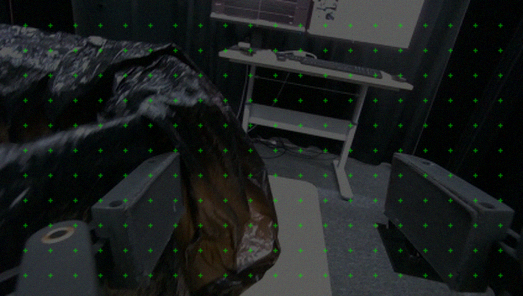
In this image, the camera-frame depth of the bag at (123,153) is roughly 0.07 m.
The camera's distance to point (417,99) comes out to 1.88 m.
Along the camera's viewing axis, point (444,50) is 1.72 m out.
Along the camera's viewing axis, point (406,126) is 1.97 m out.
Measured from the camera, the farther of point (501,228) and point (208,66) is point (208,66).
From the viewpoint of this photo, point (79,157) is 0.07 m away.
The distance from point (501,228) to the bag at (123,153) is 0.09 m.
